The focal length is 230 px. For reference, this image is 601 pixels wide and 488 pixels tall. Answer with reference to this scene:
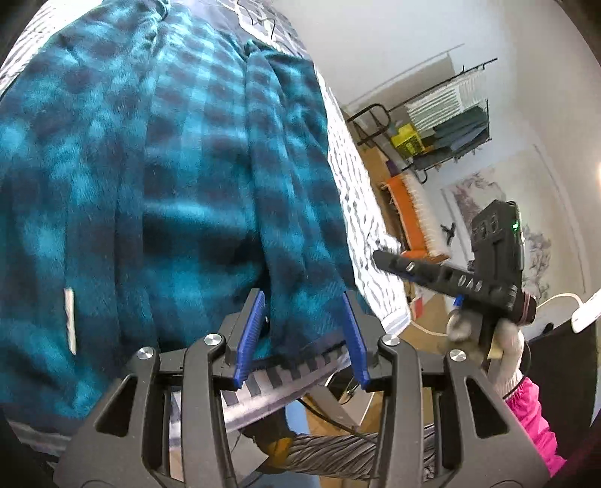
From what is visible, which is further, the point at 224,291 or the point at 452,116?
the point at 452,116

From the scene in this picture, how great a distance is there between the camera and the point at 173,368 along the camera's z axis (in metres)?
0.062

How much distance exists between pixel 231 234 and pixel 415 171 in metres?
3.187

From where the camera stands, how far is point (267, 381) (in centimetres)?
13.5

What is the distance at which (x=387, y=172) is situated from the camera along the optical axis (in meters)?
1.848

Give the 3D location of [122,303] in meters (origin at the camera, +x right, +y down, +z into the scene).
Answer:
(-0.085, 0.031, 0.082)

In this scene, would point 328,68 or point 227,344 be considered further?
point 328,68

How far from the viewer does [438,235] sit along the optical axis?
5.892 feet

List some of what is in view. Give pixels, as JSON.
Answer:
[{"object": "teal plaid garment", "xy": [150, 169]}]

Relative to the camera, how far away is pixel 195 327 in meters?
0.116

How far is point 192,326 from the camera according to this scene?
11.5 centimetres

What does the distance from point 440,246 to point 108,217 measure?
81.89 inches

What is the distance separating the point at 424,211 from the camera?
1.690 m

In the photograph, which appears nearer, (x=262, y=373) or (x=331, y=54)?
(x=262, y=373)

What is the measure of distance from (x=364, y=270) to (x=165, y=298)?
0.914ft

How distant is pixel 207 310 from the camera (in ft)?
0.412

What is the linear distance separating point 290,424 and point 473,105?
9.286 feet

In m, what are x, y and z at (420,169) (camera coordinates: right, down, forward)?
(1.462, -0.843, 2.447)
